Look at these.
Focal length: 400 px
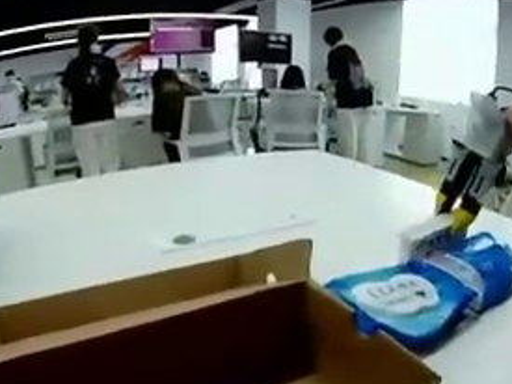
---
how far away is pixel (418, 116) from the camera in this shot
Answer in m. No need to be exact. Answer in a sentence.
Pixel (418, 116) sits about 4.7 m away.
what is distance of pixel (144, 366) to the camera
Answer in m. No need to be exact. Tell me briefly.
Maybe 0.3 m.
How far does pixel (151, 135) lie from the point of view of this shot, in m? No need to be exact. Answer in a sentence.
Its depth is about 3.1 m.
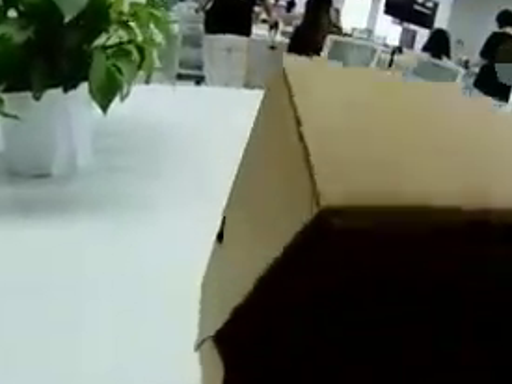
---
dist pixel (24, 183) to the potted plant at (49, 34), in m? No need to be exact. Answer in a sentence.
My estimate is 0.2 m.
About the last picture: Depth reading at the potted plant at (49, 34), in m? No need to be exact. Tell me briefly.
Looks like 0.4 m.
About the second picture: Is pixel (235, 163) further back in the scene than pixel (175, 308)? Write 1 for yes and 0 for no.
1
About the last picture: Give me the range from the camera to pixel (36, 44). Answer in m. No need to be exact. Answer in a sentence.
The depth is 0.4 m.
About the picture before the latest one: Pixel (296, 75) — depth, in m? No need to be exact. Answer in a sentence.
The camera is 3.6 m from pixel (296, 75).
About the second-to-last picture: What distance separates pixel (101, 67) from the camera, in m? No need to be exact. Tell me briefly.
2.7 m or so.
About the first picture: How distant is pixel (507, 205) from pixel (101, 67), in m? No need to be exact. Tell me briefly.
Estimated: 2.9 m.
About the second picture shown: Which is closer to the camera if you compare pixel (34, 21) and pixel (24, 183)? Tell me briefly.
Pixel (34, 21).
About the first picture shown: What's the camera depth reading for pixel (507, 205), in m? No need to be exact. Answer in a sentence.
I'd estimate 2.1 m.
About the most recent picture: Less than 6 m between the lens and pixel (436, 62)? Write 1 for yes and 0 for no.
1
